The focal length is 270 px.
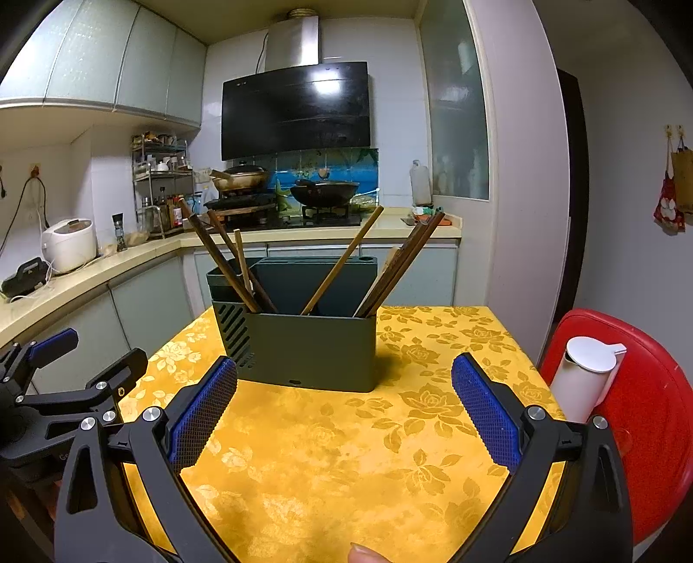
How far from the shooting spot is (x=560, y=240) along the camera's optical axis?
2.138 feet

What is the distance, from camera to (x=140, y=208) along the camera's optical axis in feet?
3.558

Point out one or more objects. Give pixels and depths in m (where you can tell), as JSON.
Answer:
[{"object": "chopsticks", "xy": [340, 264], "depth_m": 0.269}, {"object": "yellow worktop", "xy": [346, 454], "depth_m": 0.238}, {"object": "white jug", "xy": [582, 372]}, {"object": "green holder", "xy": [302, 346], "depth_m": 0.316}, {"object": "red stool", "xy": [640, 411]}]

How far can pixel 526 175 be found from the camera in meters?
0.601

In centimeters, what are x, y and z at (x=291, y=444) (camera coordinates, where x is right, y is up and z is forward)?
(-5.8, -17.5, 24.9)

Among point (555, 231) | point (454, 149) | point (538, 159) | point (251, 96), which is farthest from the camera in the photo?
point (251, 96)

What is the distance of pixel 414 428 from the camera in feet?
0.871

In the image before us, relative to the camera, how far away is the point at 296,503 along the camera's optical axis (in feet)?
0.592

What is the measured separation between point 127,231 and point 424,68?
1.895m

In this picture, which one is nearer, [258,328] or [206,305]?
[258,328]

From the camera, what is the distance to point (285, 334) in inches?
12.29

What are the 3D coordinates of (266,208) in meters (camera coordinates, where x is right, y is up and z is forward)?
(-0.389, 0.379, 1.253)

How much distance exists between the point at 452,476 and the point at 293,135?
4.852 feet

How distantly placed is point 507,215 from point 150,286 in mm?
1268

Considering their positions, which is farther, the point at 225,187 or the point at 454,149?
the point at 225,187

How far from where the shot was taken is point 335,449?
0.245 meters

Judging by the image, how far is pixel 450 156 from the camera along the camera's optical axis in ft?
3.349

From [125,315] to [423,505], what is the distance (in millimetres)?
1002
